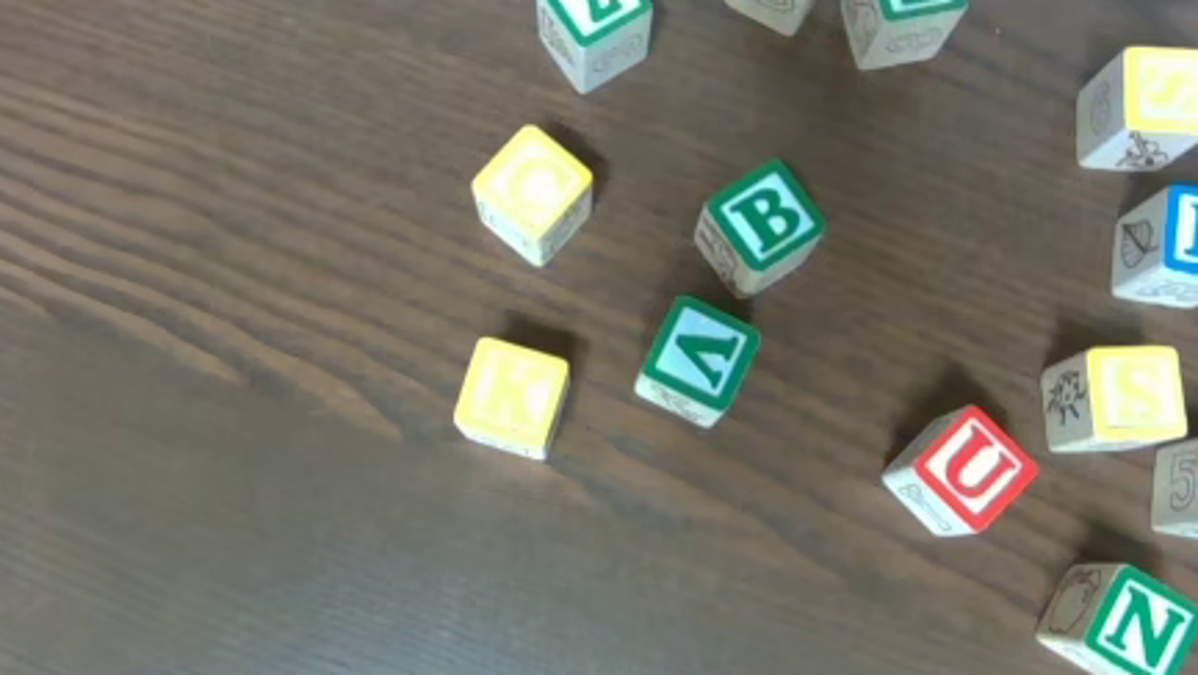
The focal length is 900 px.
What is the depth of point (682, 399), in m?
0.293
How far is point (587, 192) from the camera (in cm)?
29.8
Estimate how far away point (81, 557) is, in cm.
31.0
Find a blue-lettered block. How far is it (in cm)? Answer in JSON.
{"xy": [1188, 233], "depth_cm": 29.0}
